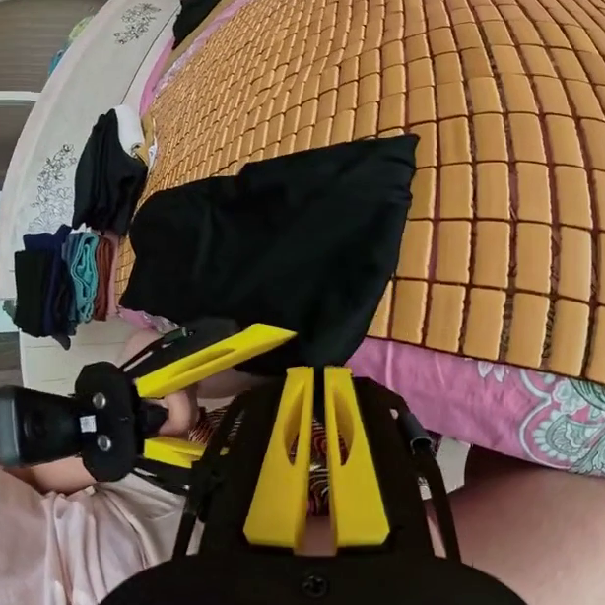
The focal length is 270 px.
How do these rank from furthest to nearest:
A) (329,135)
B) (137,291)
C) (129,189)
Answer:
(129,189) → (137,291) → (329,135)

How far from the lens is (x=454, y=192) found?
170 millimetres

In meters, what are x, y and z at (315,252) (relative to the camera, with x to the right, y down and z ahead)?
(0.010, -0.039, 0.220)

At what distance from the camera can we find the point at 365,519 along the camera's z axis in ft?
0.165

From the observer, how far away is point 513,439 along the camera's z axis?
13.6cm

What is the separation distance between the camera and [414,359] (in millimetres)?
181

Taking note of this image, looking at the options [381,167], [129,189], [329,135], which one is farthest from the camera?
[129,189]

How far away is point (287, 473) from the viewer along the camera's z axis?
0.065 metres

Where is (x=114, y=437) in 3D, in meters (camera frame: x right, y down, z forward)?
(-0.116, 0.075, 0.132)

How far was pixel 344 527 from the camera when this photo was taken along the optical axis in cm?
4.9

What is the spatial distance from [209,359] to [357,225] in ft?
0.454

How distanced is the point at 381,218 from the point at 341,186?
0.043 metres

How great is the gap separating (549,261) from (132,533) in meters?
0.458

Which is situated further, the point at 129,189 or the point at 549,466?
the point at 129,189

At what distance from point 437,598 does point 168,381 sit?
6.06 inches

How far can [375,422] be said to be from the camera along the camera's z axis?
0.269ft

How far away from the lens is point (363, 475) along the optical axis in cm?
6.3

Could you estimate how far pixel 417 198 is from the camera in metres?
0.190

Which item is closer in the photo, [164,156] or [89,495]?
[89,495]

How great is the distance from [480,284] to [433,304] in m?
0.034

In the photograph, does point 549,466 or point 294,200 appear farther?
point 294,200

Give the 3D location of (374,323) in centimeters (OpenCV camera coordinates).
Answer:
(5.4, 1.5, 20.2)

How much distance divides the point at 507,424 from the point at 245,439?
0.554 ft
